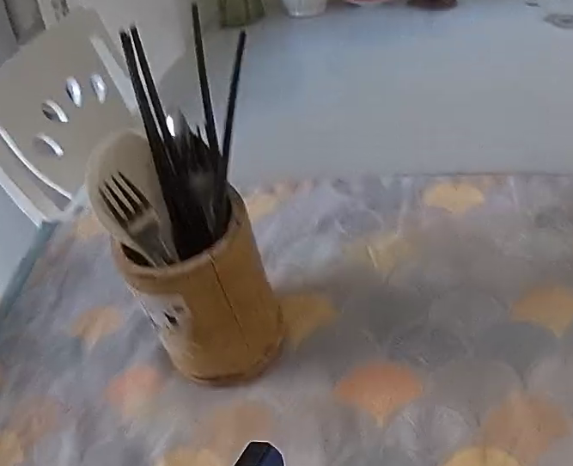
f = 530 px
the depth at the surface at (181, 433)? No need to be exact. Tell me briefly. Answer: I'd estimate 14 inches.
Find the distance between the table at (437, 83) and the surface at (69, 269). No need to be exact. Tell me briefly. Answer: Approximately 20 inches.
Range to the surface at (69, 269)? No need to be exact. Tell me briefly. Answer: 21 inches, roughly.
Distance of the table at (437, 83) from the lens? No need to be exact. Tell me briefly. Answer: Its depth is about 26 inches.
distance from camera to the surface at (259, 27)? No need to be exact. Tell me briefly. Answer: Roughly 39 inches.
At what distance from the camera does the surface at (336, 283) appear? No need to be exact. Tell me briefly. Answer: I'd estimate 17 inches.
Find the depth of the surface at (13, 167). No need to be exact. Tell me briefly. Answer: The camera is 27 inches from the surface at (13, 167).
